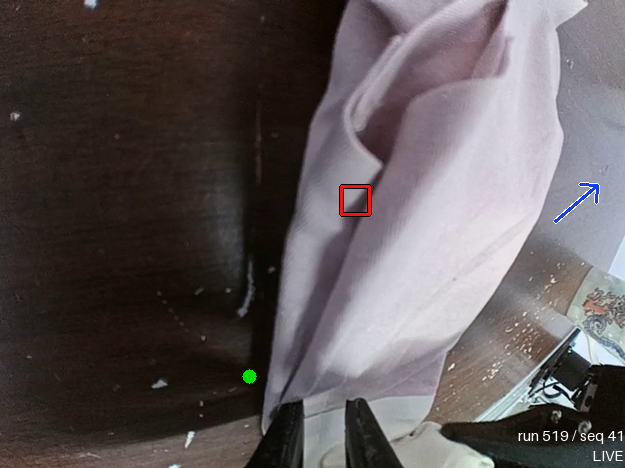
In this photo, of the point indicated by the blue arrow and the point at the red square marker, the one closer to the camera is the point at the red square marker.
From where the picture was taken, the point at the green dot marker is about 84 millimetres away.
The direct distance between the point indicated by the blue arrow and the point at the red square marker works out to 242 millimetres.
